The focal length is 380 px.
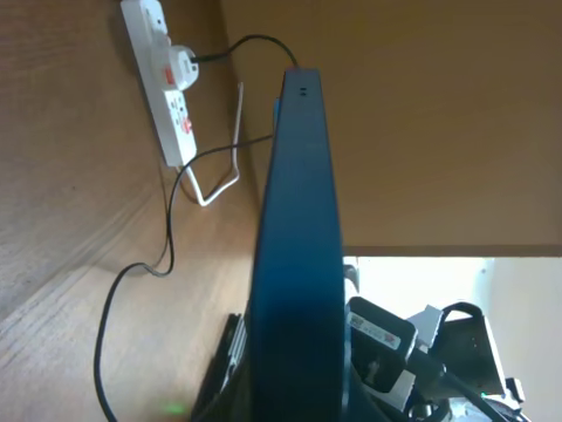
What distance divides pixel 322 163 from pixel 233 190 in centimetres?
71.9

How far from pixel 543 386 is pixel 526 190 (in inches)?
131.63

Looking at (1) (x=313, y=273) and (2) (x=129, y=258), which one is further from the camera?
(2) (x=129, y=258)

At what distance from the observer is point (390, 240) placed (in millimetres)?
991

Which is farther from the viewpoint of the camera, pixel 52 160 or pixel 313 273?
pixel 52 160

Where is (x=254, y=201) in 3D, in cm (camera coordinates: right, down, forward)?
(-6.3, -2.5, 94.9)

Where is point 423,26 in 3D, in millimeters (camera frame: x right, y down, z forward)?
(280, -363, 728)

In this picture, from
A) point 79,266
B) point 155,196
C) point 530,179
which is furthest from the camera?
point 530,179

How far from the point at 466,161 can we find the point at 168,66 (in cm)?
68.0

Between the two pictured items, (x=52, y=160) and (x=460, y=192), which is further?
(x=460, y=192)

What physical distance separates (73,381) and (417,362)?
29.8 cm

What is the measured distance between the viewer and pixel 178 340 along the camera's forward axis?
53.5cm

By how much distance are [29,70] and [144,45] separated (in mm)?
170

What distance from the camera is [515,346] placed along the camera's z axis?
308.2 centimetres

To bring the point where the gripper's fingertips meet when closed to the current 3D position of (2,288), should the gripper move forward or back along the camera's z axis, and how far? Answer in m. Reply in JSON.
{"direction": "forward", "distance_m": 0.189}

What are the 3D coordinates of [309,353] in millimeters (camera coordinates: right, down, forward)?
(5, 23, 62)

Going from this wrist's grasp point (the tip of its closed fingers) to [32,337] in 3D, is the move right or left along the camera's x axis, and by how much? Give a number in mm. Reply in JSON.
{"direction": "left", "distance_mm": 198}

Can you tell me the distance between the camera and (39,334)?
12.26 inches

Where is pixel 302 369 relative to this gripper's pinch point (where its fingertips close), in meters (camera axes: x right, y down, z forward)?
(-0.002, -0.008, -0.033)

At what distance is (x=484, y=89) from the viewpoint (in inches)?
29.88

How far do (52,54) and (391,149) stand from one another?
69.2 centimetres

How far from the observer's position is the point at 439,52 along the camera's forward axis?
743 mm

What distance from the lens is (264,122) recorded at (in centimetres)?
90.2

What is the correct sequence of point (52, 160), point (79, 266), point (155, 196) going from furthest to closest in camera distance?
point (155, 196)
point (79, 266)
point (52, 160)

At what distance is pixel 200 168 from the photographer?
0.645 meters

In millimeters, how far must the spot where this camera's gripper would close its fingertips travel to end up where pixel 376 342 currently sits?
123

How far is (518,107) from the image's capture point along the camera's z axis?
762 millimetres
